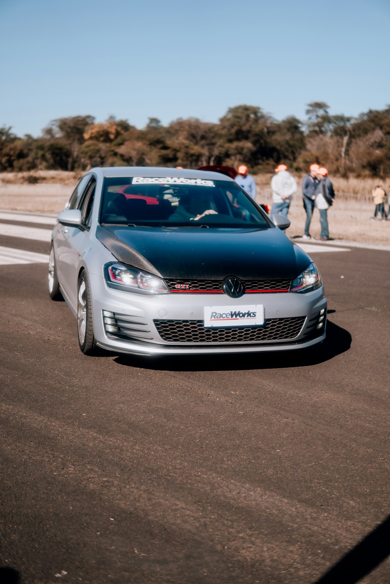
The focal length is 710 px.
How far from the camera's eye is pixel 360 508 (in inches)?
124

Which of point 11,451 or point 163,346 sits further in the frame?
point 163,346

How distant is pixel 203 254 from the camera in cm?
529

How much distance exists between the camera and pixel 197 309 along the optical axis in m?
4.95

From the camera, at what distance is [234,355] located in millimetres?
5203

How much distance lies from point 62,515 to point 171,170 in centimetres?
480

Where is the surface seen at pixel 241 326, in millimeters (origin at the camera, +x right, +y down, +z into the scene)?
(332, 241, 5055)

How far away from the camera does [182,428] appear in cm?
418

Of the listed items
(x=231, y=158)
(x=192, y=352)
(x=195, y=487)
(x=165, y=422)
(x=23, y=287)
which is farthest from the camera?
(x=231, y=158)

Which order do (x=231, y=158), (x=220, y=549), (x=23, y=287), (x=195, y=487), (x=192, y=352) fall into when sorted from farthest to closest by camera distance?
(x=231, y=158) → (x=23, y=287) → (x=192, y=352) → (x=195, y=487) → (x=220, y=549)

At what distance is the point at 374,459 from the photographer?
3.75 m

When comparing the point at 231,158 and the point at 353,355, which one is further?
the point at 231,158

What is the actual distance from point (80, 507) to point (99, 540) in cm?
32

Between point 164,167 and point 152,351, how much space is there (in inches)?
109

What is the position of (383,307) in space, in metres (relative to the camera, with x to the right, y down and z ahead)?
(2.23, 0.18, 8.45)

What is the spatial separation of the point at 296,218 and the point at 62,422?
76.5 ft

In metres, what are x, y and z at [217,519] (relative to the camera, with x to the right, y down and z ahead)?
(0.10, 0.96, 3.02)

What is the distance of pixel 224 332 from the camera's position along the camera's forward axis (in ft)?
16.6

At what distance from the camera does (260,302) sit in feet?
16.7

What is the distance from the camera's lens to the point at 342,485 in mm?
3404

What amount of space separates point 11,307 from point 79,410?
364 centimetres

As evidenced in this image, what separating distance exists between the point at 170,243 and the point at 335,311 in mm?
3164

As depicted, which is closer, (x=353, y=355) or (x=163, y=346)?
(x=163, y=346)
